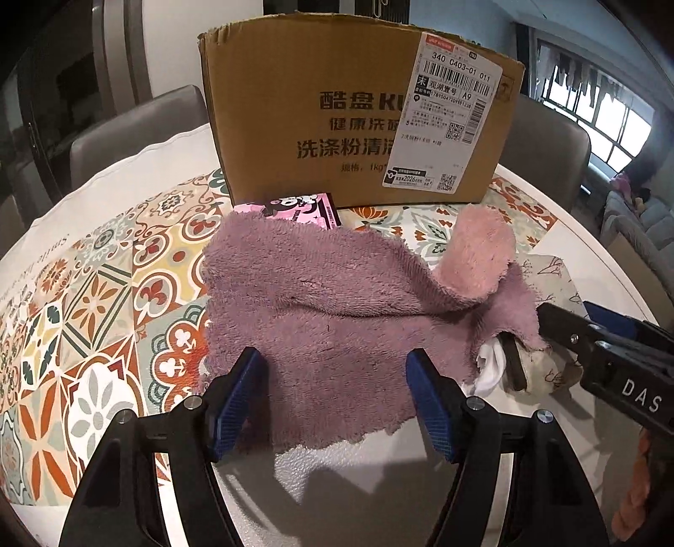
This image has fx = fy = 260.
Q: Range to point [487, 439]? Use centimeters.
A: 5.5 cm
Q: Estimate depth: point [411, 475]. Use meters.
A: 0.089 m
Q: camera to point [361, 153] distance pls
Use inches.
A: 6.4 in
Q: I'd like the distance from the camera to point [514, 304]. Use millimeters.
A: 115 mm
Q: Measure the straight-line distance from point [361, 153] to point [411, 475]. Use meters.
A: 0.191 m
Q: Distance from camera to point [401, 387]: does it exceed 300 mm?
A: Nope
